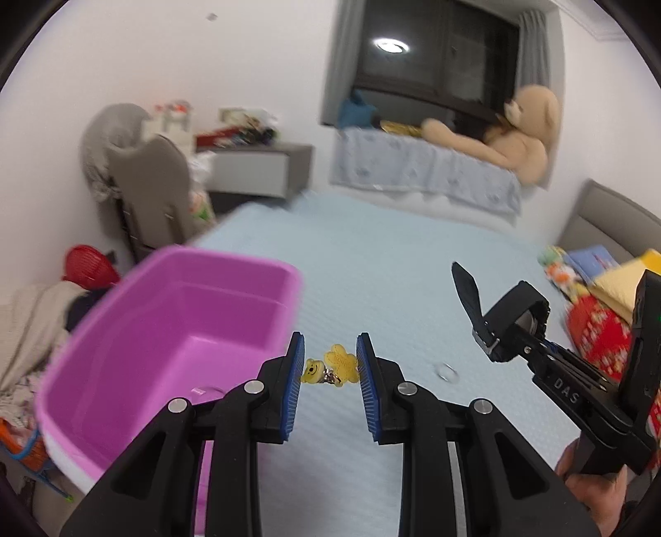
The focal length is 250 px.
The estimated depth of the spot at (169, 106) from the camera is 68.1 cm.
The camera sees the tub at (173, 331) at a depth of 39.6 cm.
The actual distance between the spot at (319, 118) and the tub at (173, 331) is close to 124.6 cm.
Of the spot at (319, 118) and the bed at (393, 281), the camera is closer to the bed at (393, 281).
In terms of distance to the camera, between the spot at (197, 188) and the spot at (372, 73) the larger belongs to the spot at (372, 73).
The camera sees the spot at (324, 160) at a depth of 129.3 cm.
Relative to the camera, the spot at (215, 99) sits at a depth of 114.1 cm.
